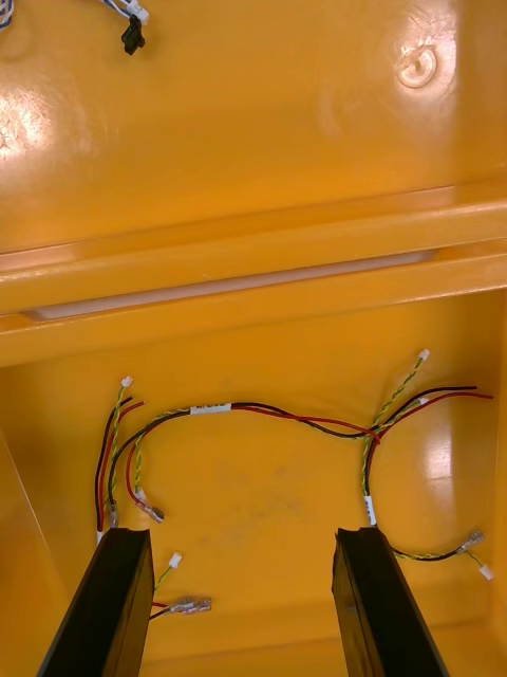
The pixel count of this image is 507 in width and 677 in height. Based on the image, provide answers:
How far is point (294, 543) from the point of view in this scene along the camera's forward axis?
278 mm

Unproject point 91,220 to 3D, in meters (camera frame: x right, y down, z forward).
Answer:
(-0.077, -0.059, 0.210)

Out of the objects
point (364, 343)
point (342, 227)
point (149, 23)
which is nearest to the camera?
point (342, 227)

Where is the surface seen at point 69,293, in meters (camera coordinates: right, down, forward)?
(-0.066, -0.017, 0.158)

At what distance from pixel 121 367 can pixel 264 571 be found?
174 millimetres

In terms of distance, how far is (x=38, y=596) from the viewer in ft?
0.861

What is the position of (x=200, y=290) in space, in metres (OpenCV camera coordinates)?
(-0.017, -0.018, 0.161)

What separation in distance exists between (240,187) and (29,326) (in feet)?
0.383

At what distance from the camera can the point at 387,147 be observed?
0.667 feet

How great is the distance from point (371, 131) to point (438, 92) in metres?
0.036

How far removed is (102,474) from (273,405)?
0.111 metres

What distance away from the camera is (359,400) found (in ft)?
0.805

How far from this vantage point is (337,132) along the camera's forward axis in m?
0.200

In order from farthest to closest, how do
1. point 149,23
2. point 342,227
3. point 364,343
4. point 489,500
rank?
point 489,500 → point 364,343 → point 149,23 → point 342,227

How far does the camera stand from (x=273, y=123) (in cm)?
19.8

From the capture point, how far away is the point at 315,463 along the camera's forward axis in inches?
10.17

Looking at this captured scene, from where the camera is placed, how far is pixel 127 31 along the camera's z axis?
6.84 inches

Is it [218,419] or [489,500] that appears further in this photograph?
[489,500]

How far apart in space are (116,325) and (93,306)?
1.2 centimetres

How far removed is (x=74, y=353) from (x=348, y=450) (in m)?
0.171

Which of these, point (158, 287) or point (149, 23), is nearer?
point (158, 287)

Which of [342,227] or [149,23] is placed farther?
[149,23]

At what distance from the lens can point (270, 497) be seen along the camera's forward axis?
0.265 meters
